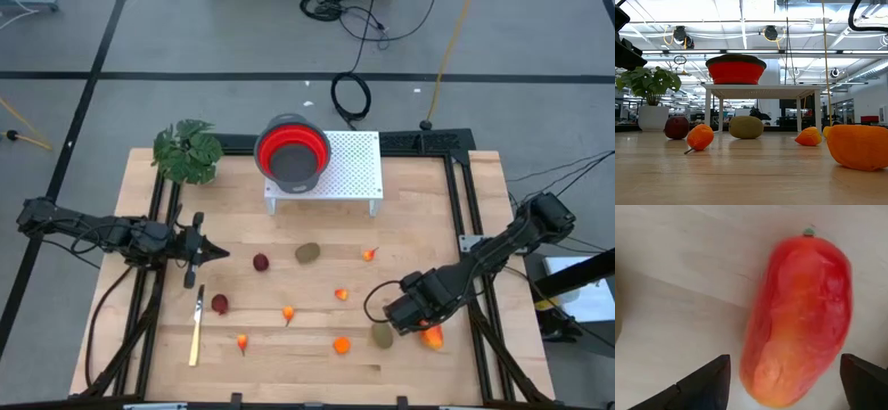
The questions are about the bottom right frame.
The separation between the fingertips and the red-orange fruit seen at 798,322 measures 1 in.
